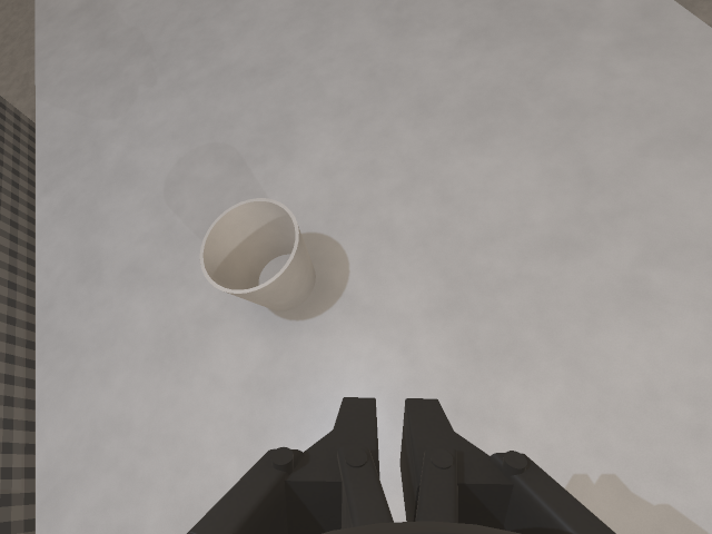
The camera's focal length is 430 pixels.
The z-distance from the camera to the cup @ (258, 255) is 41.0 cm.
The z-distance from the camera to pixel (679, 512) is 27.4 cm.
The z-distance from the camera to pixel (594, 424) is 30.5 cm.
